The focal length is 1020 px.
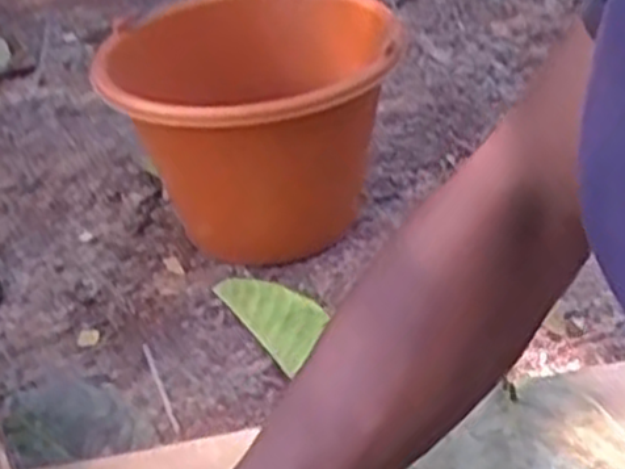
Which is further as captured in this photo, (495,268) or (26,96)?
(26,96)

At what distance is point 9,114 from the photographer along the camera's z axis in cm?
116.9

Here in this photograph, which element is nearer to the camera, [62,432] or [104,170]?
[62,432]

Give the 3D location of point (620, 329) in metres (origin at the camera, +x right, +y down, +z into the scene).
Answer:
(0.223, 0.068, 0.737)

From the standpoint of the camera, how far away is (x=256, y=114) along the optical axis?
0.740 metres

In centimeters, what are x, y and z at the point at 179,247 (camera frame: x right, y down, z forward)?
(-11.9, 1.2, 90.6)

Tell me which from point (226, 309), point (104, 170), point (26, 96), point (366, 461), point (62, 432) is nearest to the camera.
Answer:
point (366, 461)

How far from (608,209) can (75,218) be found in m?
0.753

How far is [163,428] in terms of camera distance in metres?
0.729

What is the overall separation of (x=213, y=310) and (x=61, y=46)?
0.588 metres

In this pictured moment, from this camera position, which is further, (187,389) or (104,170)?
(104,170)

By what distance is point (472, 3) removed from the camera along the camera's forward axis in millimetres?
1272

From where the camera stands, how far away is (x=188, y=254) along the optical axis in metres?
0.892

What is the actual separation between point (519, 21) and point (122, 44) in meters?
0.546

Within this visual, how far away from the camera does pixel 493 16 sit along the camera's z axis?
122.9 centimetres

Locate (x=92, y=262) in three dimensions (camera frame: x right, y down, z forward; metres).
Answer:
(-0.198, 0.025, 0.910)

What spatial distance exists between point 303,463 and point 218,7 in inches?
22.01

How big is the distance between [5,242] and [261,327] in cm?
30.9

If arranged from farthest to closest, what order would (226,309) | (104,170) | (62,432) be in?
(104,170), (226,309), (62,432)

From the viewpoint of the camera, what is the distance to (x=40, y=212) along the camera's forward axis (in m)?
0.988

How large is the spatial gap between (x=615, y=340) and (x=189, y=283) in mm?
351

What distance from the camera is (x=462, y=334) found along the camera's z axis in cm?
46.2

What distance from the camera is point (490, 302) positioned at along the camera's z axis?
464 mm
